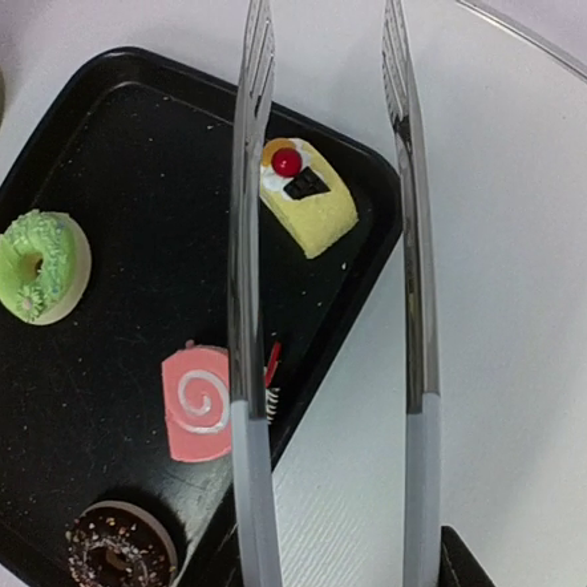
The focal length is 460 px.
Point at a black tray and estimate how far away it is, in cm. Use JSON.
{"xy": [47, 415], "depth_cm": 24.5}
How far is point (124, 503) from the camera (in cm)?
23.4
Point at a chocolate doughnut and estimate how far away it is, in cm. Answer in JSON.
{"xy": [124, 561], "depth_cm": 21.5}
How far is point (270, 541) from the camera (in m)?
0.074
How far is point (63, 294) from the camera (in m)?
0.226
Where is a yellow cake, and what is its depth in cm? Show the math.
Location: (304, 191)
Edges: (275, 213), (332, 167)
Apparent size = sqrt((332 - 275)**2 + (213 - 167)**2) = 73 px
Real size ~ 3.6 cm
Depth = focal length * real size / apparent size = 460 * 3.6 / 73 = 22.7 cm
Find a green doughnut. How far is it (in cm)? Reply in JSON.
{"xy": [41, 258], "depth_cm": 23.8}
